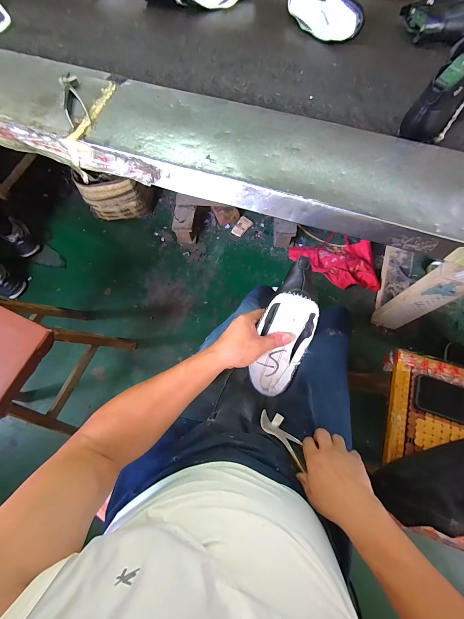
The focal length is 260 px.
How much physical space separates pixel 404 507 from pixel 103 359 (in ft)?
3.468

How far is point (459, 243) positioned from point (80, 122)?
2.689ft

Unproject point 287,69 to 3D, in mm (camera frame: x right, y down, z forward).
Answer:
(148, -642, 699)

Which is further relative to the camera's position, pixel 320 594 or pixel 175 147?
pixel 175 147

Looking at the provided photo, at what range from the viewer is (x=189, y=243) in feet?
4.217

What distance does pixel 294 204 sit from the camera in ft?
1.657

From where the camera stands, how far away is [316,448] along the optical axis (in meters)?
0.426

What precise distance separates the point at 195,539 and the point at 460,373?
2.211ft

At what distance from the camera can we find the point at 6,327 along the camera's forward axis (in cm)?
60.4

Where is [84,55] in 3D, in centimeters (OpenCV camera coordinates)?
(-42.1, -72.3, 74.3)

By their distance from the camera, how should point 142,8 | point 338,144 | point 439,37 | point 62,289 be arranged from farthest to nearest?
1. point 62,289
2. point 142,8
3. point 439,37
4. point 338,144

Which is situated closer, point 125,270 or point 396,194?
point 396,194

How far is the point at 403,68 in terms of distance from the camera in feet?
2.258

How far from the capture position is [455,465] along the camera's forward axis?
0.491 meters

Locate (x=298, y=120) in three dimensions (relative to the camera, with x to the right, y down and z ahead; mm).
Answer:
(144, -412, 568)

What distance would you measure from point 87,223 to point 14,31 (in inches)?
26.72

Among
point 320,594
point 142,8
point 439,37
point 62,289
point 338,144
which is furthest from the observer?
point 62,289

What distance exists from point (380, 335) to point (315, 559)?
3.314ft

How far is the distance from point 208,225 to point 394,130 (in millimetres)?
875

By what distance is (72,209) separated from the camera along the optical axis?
134.7cm

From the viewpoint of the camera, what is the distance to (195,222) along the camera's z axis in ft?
4.257

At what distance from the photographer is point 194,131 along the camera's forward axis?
0.576m
